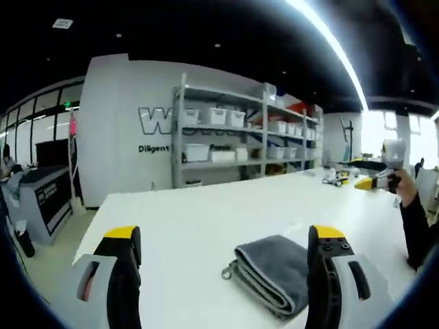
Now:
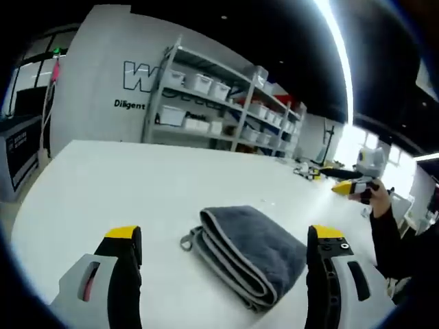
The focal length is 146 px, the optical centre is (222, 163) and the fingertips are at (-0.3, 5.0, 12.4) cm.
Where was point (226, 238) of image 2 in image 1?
[255, 266]
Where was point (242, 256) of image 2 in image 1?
[267, 278]
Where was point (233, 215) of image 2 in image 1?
[261, 247]
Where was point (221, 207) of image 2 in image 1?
[251, 242]
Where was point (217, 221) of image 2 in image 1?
[247, 254]
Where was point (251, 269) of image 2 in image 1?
[275, 288]
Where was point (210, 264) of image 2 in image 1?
[245, 287]
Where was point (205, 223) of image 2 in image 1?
[239, 256]
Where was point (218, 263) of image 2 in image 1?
[251, 286]
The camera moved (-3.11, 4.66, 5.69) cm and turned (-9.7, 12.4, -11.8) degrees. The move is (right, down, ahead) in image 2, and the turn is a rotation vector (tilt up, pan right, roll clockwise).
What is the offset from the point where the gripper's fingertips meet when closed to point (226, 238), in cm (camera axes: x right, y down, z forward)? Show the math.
Same point in image 1: (255, 266)
Lens distortion: too large to triangulate
Depth by eye ~ 19.2 cm
Right of the camera ~ 0.7 cm
Down from the camera ~ 10.8 cm
Offset = (right, down, depth) - fingertips = (0.7, 10.8, 19.2) - (-0.3, 5.0, 12.4) = (1.0, 5.8, 6.8) cm
Between the fingers? no
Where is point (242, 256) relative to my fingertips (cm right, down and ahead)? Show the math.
Same point in image 1: (267, 278)
Lens distortion: too large to triangulate
Depth by eye ~ 16.5 cm
Right of the camera ~ 2.7 cm
Down from the camera ~ 12.3 cm
Offset = (right, down, depth) - fingertips = (2.7, 12.3, 16.5) - (-0.3, 5.0, 12.4) = (3.0, 7.3, 4.1) cm
Between the fingers? no
